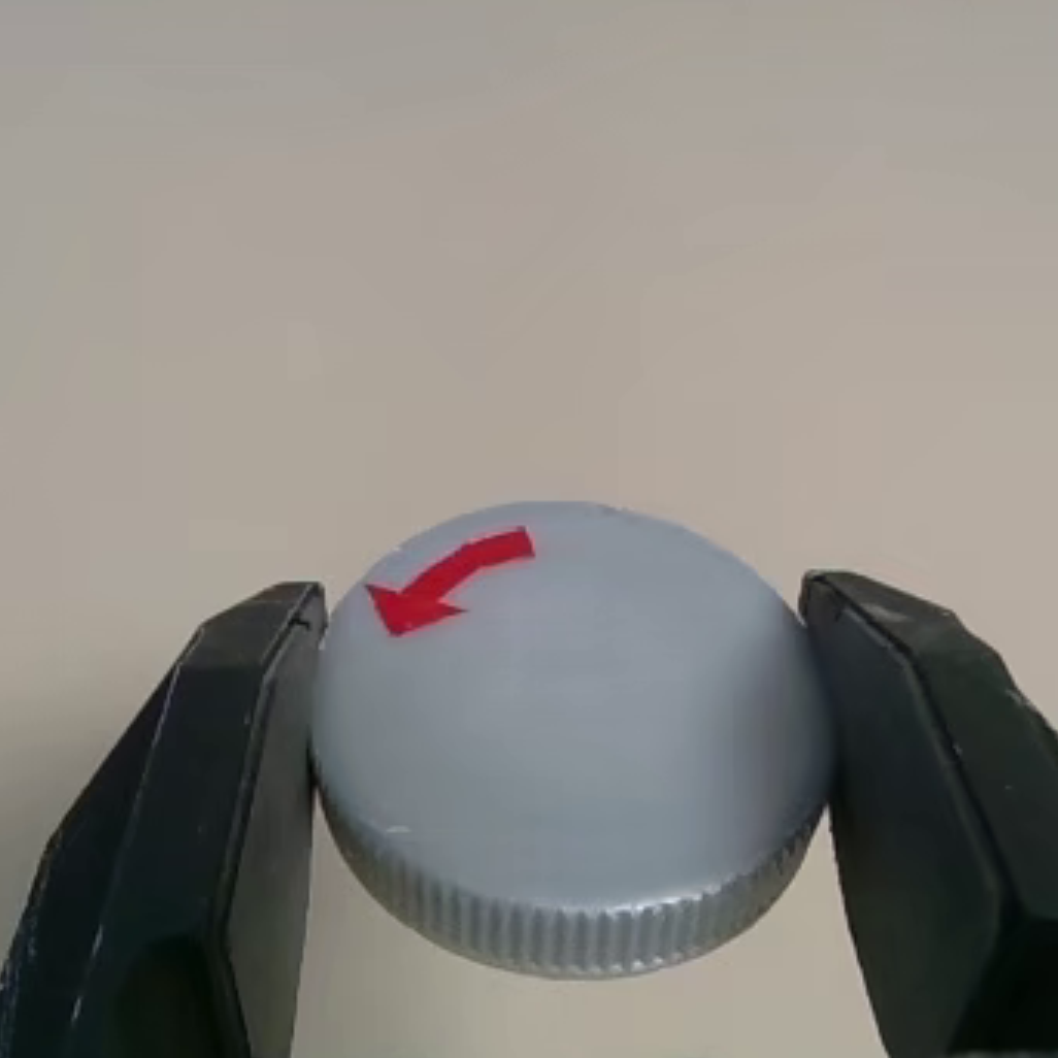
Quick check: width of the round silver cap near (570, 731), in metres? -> 0.047
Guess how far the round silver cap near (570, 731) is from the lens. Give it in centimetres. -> 10.9
